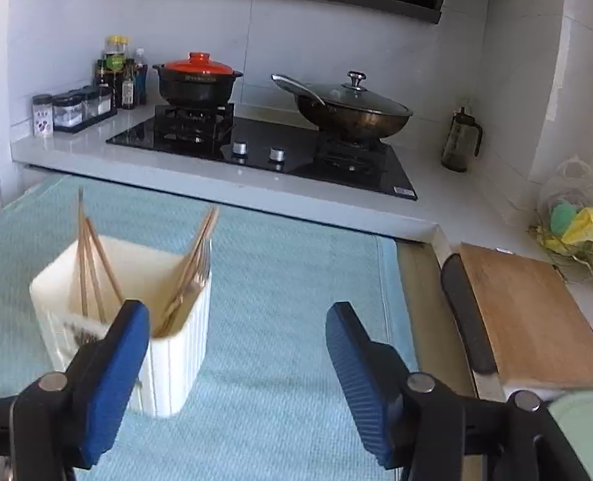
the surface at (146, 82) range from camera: 1.185 meters.
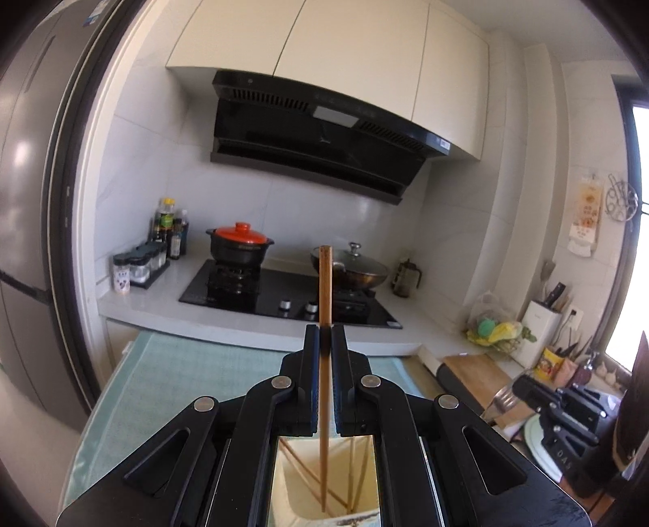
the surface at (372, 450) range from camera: 0.291 meters.
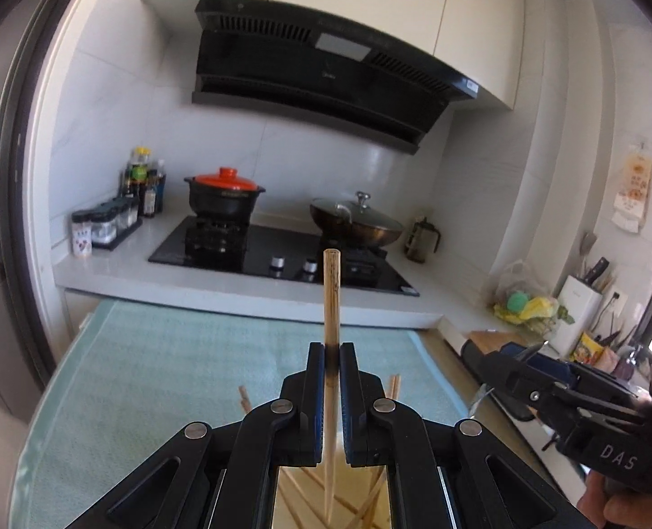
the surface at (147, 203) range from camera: 0.823 meters.
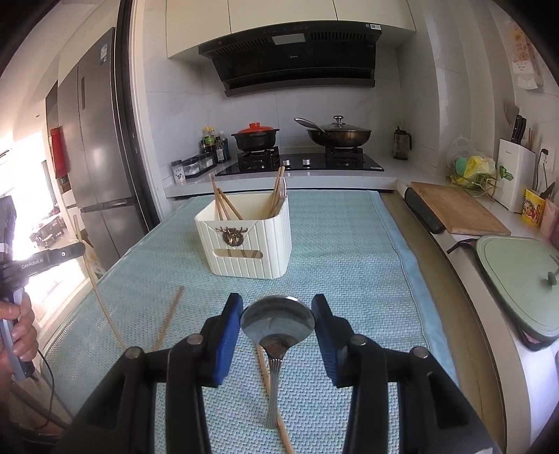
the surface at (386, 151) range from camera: 1.120 meters.
